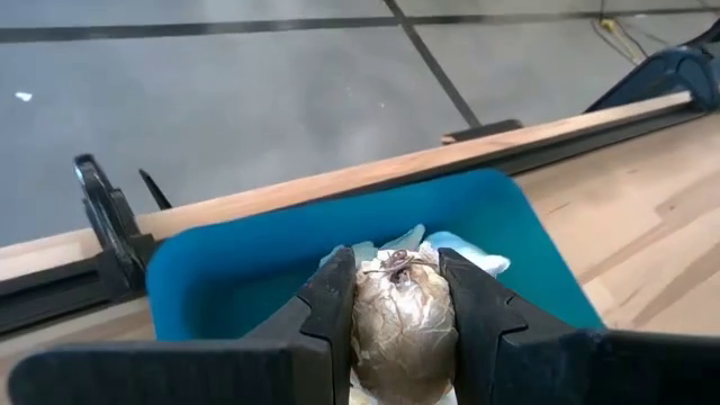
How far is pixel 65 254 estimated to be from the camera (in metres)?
0.18

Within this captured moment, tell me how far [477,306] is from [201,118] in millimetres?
1389

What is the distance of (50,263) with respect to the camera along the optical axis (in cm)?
18.1

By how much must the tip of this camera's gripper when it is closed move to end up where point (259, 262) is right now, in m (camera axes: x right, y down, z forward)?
(-0.063, 0.010, 0.076)

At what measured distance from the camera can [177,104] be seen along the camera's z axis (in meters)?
1.29

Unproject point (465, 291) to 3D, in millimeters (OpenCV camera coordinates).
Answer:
(22, 18, 76)

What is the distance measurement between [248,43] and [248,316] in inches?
63.18

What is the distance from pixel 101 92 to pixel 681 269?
5.054 feet

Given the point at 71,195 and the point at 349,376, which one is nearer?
the point at 349,376

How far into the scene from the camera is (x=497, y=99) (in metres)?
1.83

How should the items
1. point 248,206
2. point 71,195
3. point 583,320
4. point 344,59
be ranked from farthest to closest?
point 344,59
point 71,195
point 248,206
point 583,320

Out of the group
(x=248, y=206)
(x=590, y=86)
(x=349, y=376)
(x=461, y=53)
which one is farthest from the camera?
(x=590, y=86)

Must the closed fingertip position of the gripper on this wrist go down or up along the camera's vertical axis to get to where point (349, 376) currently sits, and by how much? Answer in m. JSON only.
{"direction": "down", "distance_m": 0.020}

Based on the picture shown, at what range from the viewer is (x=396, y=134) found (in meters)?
1.51

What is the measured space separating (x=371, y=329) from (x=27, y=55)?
1.69 m

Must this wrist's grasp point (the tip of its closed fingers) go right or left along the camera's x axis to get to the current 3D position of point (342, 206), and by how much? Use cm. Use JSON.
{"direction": "left", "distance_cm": 1.9}

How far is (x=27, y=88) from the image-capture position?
1158mm

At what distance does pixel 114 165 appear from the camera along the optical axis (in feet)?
3.64

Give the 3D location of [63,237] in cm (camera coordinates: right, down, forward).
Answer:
(-15.8, 1.7, 19.0)

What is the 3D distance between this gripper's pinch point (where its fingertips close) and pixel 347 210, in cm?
7.0

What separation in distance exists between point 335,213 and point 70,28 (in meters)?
1.69

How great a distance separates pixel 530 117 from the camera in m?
1.83

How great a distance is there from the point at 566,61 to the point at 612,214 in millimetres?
2374

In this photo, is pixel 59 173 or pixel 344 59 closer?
pixel 59 173

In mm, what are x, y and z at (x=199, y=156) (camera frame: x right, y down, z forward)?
(-541, -162, 1208)

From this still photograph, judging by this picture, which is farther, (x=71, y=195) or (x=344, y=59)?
(x=344, y=59)

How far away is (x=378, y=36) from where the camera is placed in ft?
5.99
